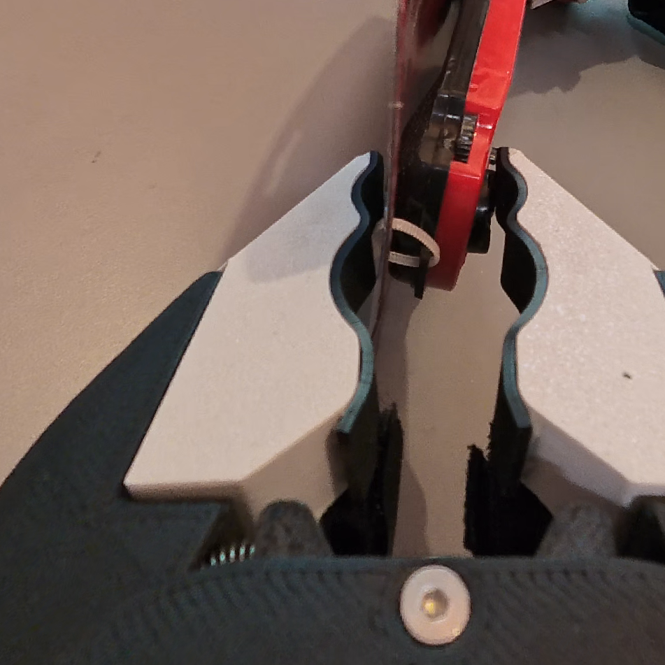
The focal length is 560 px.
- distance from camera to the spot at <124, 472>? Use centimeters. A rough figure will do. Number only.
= 7
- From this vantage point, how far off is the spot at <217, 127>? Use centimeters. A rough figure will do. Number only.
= 20
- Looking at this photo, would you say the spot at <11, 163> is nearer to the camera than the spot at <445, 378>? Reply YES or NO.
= YES
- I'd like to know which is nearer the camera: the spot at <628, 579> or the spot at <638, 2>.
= spot at <628, 579>
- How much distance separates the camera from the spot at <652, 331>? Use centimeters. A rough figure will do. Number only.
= 8
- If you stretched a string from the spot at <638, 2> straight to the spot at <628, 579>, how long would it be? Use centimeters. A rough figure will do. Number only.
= 41
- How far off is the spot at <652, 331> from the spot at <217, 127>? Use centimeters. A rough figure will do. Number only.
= 16
